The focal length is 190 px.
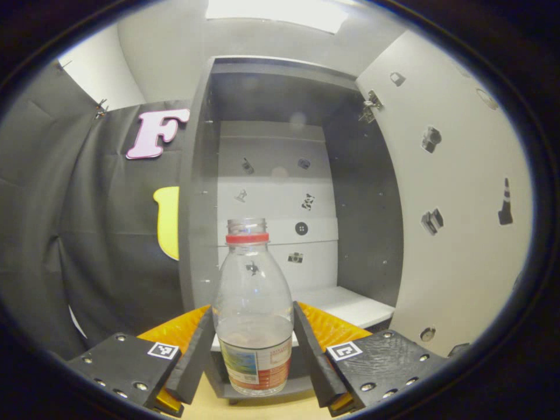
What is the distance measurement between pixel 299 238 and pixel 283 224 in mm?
67

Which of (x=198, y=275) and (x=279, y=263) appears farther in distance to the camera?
(x=279, y=263)

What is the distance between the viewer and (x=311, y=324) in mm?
107

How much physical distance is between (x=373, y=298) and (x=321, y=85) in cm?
60.9

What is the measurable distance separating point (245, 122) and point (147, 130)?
52.1cm

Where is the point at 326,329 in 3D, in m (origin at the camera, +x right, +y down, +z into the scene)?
(0.035, 0.089, 0.097)

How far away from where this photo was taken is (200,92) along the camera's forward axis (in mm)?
230

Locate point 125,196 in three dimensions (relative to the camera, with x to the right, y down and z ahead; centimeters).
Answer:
(-60.5, -6.3, 55.1)

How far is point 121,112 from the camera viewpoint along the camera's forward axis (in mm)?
633

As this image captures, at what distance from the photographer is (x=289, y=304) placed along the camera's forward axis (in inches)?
4.51

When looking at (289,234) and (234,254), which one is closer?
(234,254)

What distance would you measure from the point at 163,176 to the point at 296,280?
0.653m

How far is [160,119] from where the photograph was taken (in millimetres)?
696

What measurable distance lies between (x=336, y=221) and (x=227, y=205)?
345mm

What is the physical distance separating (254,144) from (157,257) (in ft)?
1.853

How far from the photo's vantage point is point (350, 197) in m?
0.511

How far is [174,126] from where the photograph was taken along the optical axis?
0.709 m

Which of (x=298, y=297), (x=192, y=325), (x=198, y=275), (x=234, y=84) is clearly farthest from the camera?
(x=298, y=297)

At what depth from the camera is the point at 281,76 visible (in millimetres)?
333

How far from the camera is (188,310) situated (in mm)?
175

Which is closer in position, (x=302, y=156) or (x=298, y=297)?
(x=298, y=297)

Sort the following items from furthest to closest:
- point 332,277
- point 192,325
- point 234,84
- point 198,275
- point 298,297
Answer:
point 332,277, point 298,297, point 234,84, point 198,275, point 192,325

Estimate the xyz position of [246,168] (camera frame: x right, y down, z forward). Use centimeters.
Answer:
(-10.1, -14.7, 55.4)
